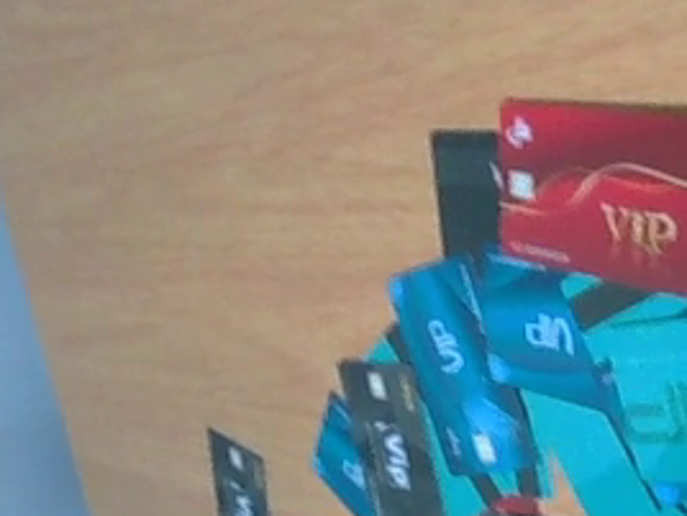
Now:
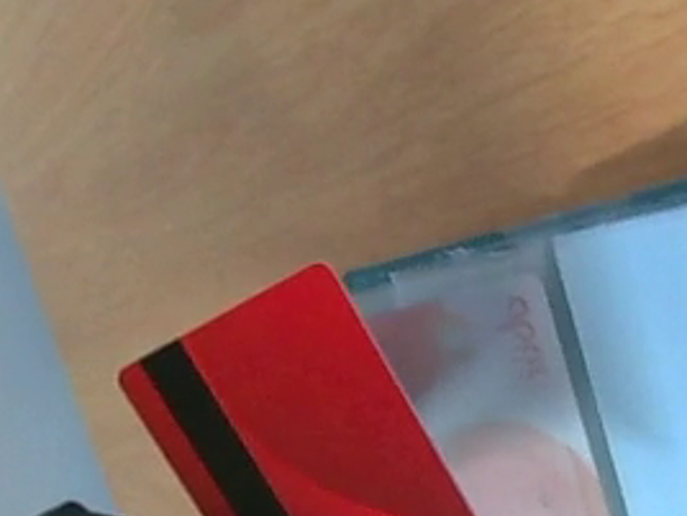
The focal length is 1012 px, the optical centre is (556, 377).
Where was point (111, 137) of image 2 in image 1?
out of view
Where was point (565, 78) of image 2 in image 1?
out of view
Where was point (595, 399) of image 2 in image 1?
out of view
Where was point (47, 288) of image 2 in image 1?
out of view
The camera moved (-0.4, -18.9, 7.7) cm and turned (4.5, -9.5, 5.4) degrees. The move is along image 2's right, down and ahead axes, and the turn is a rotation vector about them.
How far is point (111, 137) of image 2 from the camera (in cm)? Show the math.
In image 1: out of view, so can't triangulate
Depth by eye ≈ 44.0 cm
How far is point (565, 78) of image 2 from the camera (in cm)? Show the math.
In image 1: out of view, so can't triangulate
Depth by eye ≈ 22.2 cm
